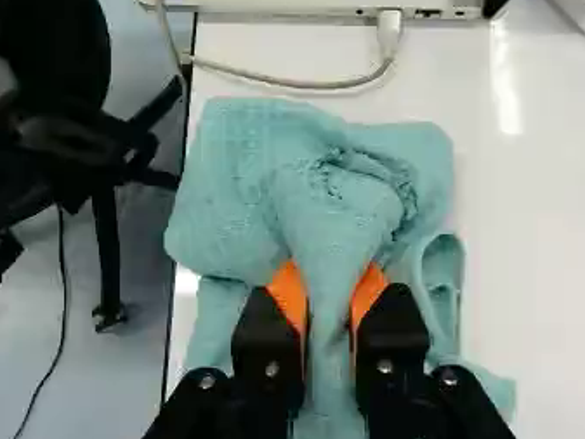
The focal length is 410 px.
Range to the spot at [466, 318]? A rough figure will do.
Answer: about 20 cm
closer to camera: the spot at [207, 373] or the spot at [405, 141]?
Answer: the spot at [207, 373]
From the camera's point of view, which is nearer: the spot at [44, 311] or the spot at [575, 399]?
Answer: the spot at [575, 399]
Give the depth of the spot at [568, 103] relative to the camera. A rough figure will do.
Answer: about 23 cm
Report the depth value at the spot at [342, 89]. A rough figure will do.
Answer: about 25 cm
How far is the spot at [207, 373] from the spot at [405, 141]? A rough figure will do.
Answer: about 13 cm
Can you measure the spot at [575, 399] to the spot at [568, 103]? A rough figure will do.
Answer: about 17 cm
